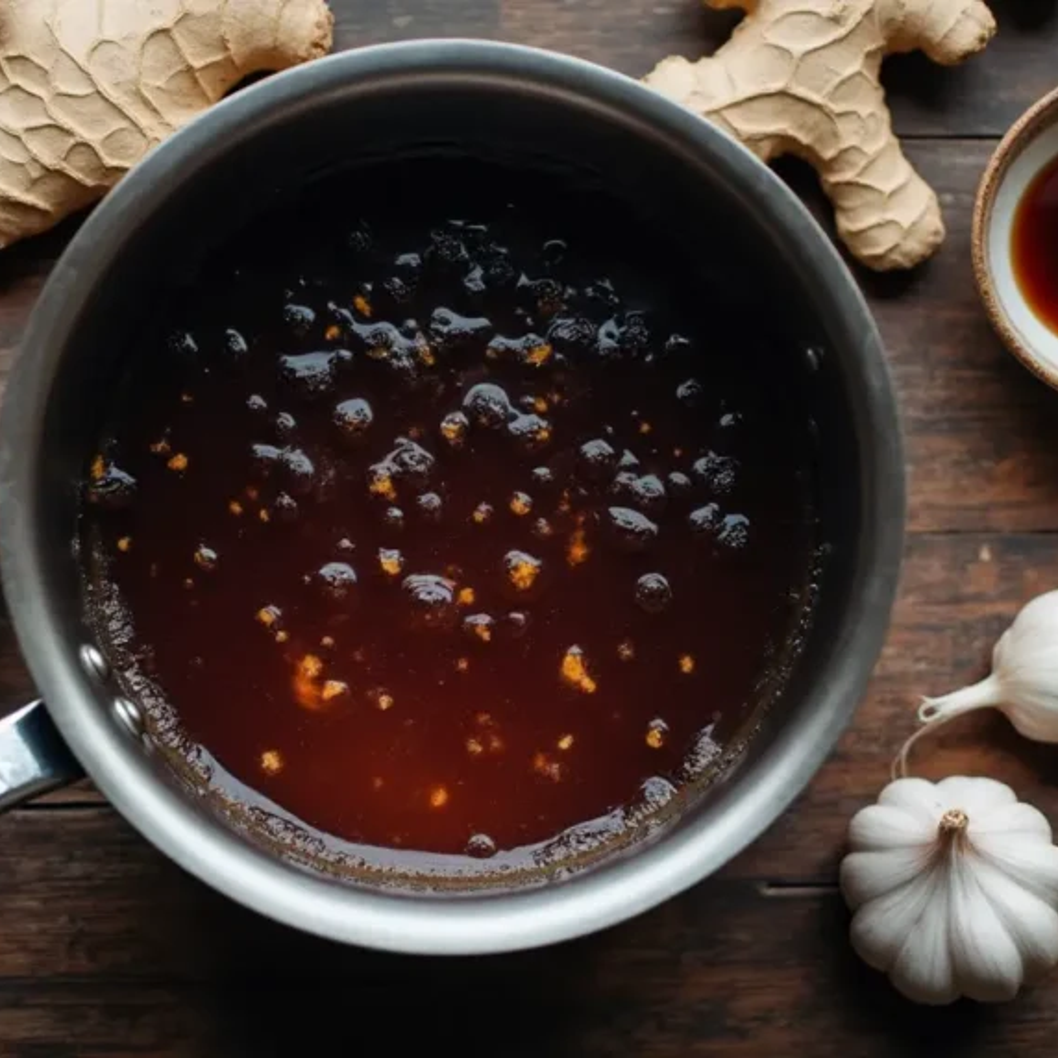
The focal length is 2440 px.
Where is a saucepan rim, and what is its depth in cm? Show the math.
Position in the image: (459, 910)
Endpoints: (224, 100), (648, 903)
Span in the image = √((648 - 224)² + (903 - 100)²) = 908 px
Physical span ≈ 19.5 cm
Distance from the camera = focal length · physical span / span in the image = 2440 · 19.5 / 908 = 52.4 cm
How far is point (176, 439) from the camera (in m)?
0.565
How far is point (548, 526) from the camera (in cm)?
56.1
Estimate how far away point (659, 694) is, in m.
0.563
